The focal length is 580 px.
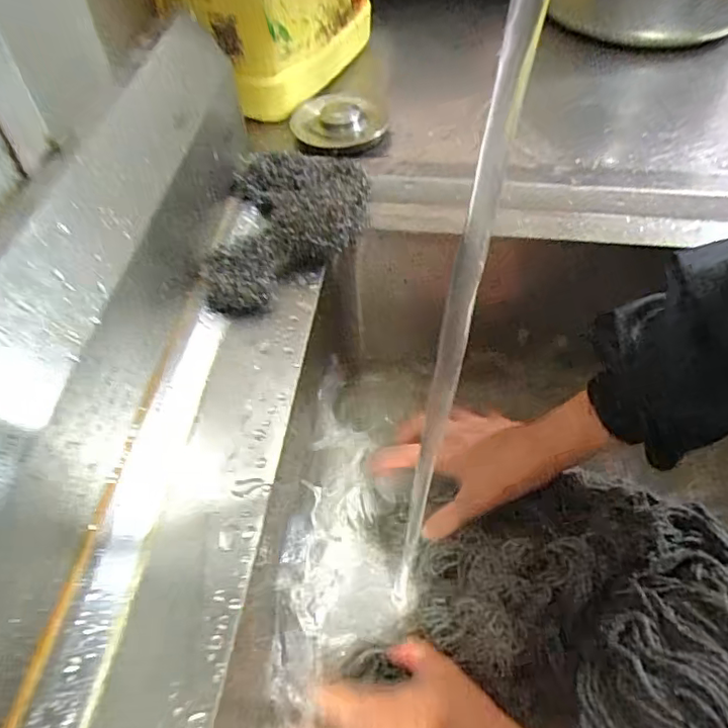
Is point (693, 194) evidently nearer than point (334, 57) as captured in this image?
Yes

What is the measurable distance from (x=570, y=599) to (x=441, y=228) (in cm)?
27.1

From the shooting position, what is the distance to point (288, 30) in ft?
1.518

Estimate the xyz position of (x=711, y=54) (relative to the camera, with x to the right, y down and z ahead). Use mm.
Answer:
(325, -290, 547)

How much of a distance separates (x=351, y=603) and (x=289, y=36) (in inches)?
17.71

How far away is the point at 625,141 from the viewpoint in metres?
0.475

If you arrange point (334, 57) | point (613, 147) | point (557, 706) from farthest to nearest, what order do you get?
point (334, 57) → point (613, 147) → point (557, 706)

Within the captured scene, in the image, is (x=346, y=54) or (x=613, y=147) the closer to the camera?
(x=613, y=147)

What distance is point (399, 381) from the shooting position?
556 mm

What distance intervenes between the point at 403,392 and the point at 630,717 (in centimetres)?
31.1

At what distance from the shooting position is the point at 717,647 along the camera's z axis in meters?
0.333

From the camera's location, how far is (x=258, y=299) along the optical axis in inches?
15.03

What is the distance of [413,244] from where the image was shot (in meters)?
0.443

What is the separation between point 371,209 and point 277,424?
0.188 meters

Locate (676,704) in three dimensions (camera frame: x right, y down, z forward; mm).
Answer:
(171, 186, 320)

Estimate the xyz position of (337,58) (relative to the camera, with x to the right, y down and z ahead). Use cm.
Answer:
(-2.4, -27.5, 52.6)

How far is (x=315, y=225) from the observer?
0.391 metres

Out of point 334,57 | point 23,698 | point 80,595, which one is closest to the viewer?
point 23,698

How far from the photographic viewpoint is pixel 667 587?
15.11 inches

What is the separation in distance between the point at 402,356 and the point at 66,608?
345mm

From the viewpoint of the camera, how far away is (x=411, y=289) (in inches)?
19.07

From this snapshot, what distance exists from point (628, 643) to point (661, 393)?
0.520ft

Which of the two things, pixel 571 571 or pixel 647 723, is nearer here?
pixel 647 723
